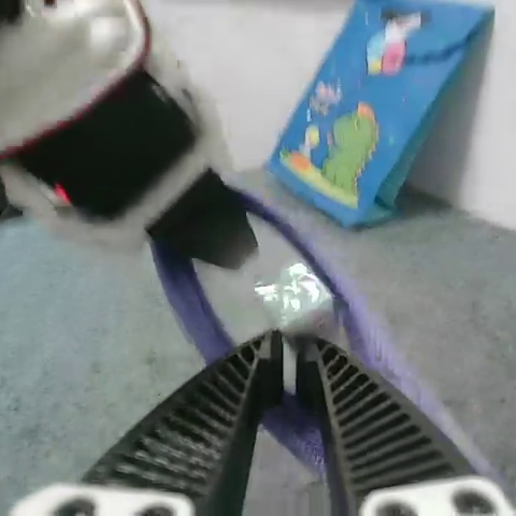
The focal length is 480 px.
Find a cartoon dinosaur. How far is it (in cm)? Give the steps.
Location: (356, 133)
Edge pixels: (337, 188), (365, 104)
Size in the image = sqrt((365 - 337)^2 + (188 - 104)^2) = 89 px
Actual size: about 9.8 cm
Depth = focal length * actual size / size in the image = 480 * 9.8 / 89 = 52.9 cm
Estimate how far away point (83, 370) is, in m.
0.340
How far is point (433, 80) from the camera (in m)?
0.492
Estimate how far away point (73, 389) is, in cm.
32.5
